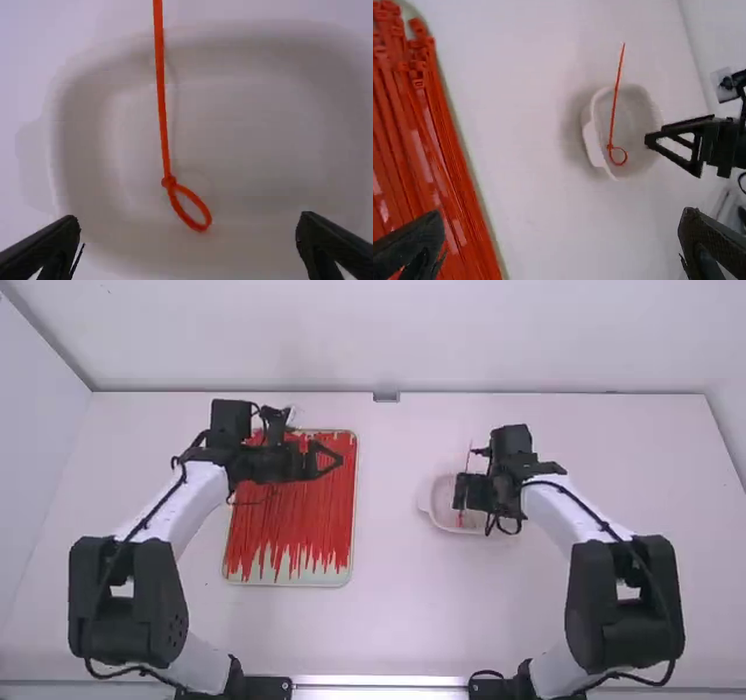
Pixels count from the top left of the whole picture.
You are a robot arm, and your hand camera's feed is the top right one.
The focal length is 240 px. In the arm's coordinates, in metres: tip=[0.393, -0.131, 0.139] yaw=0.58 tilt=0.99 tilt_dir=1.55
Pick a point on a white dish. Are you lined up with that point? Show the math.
White dish: at (592, 145)
Going straight down, the gripper lands at: (438, 215)
Gap right in the picture ≈ 0.164 m
Gap up in the picture ≈ 0.085 m
Picture right, in the arm's axes = (cos(yaw), sin(yaw)) = (cos(0.58), sin(0.58)) = (0.836, 0.548)
Picture up, in the arm's axes = (-sin(yaw), cos(yaw)) = (-0.548, 0.836)
Move = gap right × picture right + gap up × picture up = 0.164 × (0.836, 0.548) + 0.085 × (-0.548, 0.836) = (0.091, 0.161) m
New position = tip + move = (0.393, -0.131) + (0.091, 0.161) = (0.484, 0.030) m
Distance to move = √(0.091² + 0.161²) = 0.185 m
Lined up (within 0.02 m)? 0.185 ≥ 0.02, so no
